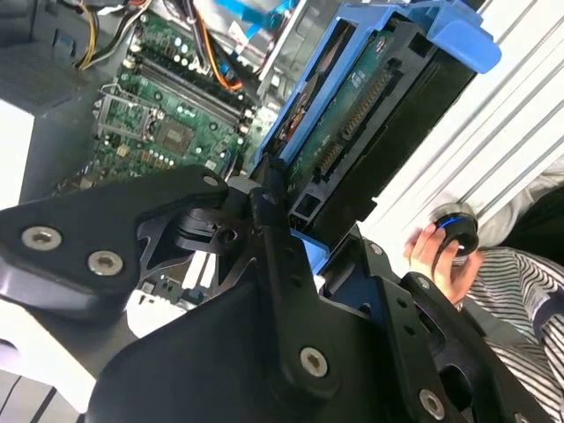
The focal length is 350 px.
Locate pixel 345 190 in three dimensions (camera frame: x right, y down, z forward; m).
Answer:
(0.022, -0.006, 0.119)

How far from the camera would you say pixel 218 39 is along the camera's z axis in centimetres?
35.5

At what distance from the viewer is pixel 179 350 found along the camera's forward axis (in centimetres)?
6.2

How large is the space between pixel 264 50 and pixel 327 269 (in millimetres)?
285

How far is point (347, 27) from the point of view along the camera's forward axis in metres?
0.151

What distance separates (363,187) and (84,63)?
1.335 feet

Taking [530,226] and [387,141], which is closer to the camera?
[387,141]

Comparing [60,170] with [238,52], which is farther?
[60,170]

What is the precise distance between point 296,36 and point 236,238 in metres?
0.336

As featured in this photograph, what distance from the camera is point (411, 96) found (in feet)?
0.338

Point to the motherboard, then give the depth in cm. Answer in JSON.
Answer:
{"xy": [167, 132], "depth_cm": 45.0}

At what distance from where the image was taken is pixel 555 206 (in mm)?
699

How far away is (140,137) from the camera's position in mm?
452

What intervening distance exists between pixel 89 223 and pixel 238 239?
0.149 ft

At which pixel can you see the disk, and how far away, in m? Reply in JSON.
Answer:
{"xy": [371, 115], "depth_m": 0.108}

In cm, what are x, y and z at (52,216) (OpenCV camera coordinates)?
(-4.6, 0.1, 6.9)

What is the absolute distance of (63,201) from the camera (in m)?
0.074

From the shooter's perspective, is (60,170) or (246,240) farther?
(60,170)

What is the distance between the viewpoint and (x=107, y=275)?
0.211 ft
